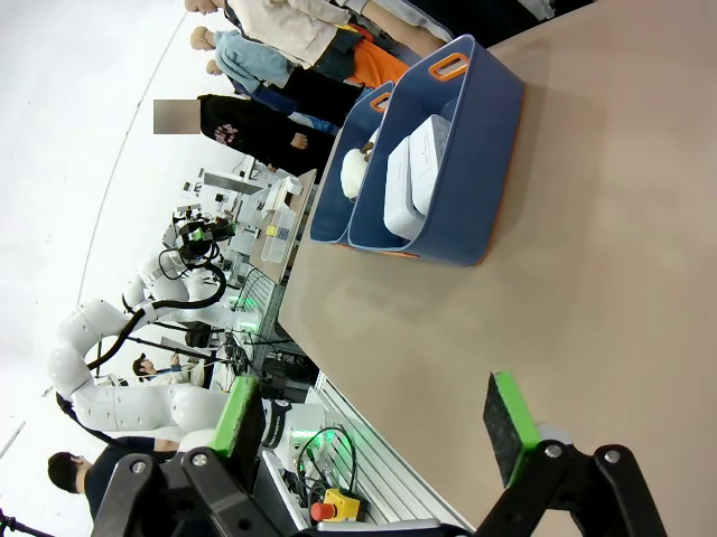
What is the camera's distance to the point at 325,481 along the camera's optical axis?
901mm

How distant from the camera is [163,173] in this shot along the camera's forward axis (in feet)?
15.987

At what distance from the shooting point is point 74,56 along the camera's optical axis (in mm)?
4071

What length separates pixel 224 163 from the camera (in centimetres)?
524.4

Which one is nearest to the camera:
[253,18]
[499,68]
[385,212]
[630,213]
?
[630,213]

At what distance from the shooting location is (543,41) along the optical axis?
0.427 metres

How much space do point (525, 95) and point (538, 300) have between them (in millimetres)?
263

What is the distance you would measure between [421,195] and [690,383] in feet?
1.074

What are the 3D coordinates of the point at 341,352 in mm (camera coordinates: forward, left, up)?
(706, 33, -134)

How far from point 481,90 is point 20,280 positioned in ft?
19.017

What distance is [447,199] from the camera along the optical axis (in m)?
0.399

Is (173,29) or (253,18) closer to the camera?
(253,18)

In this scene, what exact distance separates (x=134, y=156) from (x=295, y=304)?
4923 millimetres

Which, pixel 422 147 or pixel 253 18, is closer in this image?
pixel 422 147

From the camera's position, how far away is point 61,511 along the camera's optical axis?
262.4cm

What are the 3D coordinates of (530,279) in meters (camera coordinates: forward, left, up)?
(0.373, -0.166, -0.002)

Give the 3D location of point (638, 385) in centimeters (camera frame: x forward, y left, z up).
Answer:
(24.1, -20.3, -8.0)

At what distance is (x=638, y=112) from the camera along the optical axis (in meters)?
0.288

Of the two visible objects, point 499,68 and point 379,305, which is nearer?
point 499,68

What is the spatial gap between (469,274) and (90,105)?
586.9cm

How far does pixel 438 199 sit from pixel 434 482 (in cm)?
30.3

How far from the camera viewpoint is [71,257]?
4.346m

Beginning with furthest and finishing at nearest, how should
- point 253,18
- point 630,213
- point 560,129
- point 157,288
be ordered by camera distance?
1. point 253,18
2. point 157,288
3. point 560,129
4. point 630,213
